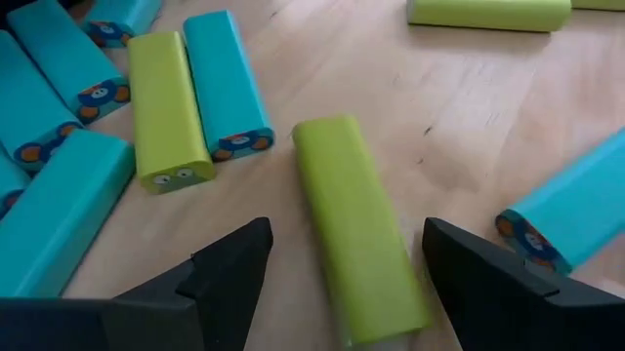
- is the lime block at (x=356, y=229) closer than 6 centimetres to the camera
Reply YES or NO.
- NO.
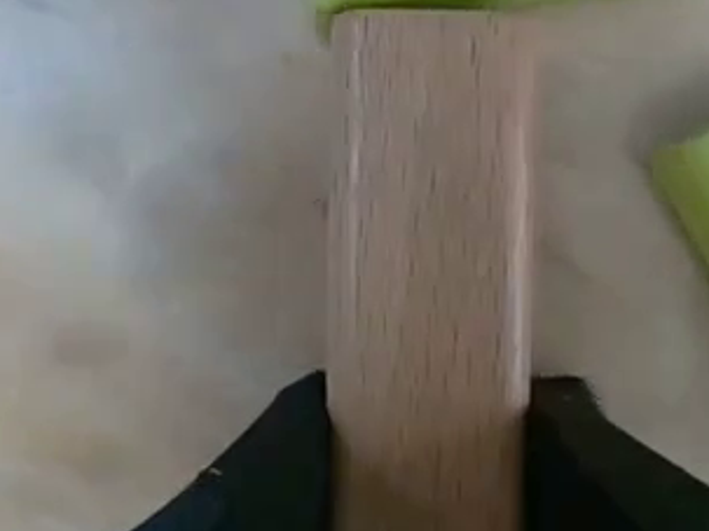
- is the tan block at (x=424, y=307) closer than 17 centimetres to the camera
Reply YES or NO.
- YES.
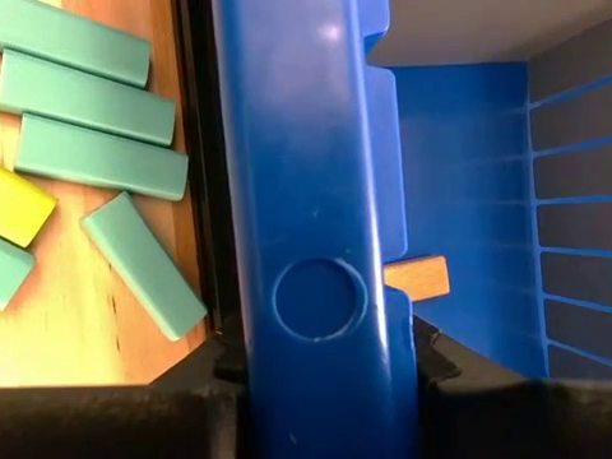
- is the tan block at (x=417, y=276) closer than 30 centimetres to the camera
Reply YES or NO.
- YES.
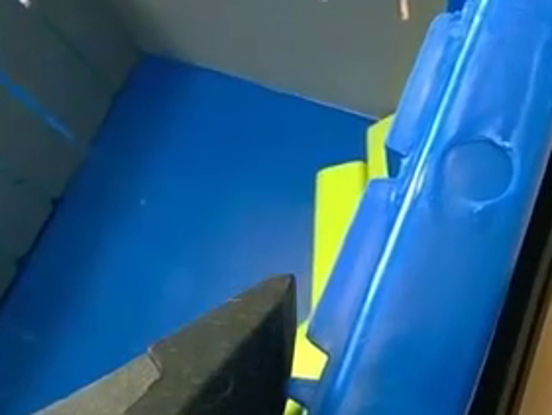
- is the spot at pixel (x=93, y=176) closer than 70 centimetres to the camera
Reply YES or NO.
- YES.
